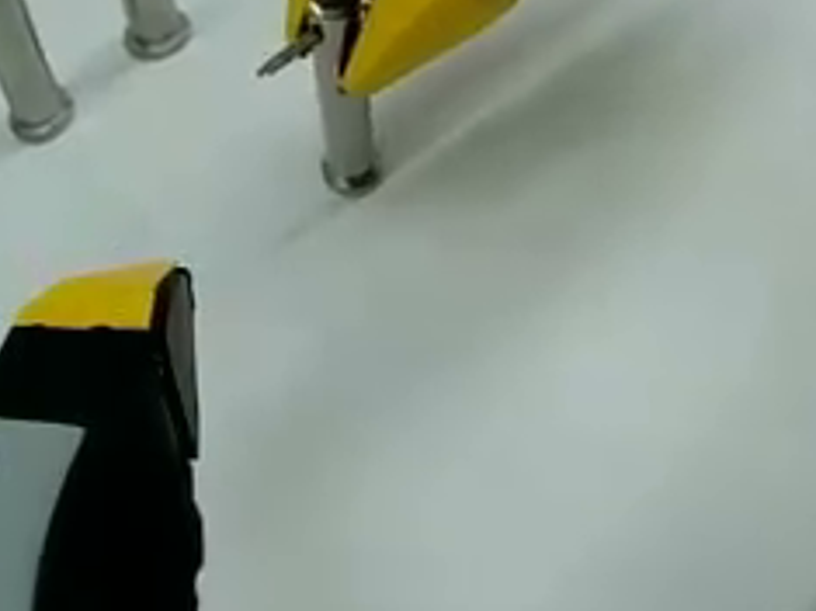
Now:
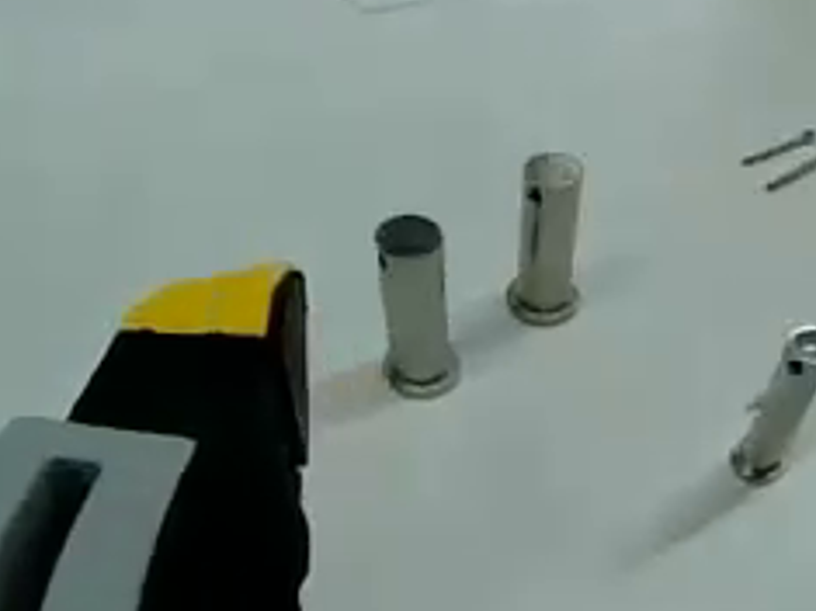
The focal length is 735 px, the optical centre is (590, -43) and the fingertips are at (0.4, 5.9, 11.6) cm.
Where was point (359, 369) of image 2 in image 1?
out of view
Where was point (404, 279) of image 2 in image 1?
out of view
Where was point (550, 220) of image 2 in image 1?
out of view
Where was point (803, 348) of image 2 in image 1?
[323, 13]
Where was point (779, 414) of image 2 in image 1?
[335, 109]
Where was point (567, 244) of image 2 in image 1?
out of view
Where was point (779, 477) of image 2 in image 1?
[376, 186]
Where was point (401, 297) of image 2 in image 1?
out of view
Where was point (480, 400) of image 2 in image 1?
[95, 136]
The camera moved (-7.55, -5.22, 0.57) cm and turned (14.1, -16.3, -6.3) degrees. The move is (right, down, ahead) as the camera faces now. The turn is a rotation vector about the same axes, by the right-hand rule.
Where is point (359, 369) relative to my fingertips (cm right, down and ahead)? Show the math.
Match in image 1: out of view, so can't triangulate
Depth ≈ 21.1 cm
Right of the camera ≈ -7.8 cm
Down from the camera ≈ 13.9 cm
Offset = (right, down, depth) − fingertips = (-7.8, 13.9, 21.1) − (0.4, 5.9, 11.6) = (-8.2, 8.0, 9.5) cm
Between the fingers? no
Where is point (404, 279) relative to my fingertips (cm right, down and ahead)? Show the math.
Match in image 1: out of view, so can't triangulate
Depth ≈ 18.9 cm
Right of the camera ≈ -5.3 cm
Down from the camera ≈ 9.1 cm
Offset = (right, down, depth) − fingertips = (-5.3, 9.1, 18.9) − (0.4, 5.9, 11.6) = (-5.7, 3.2, 7.3) cm
Between the fingers? no
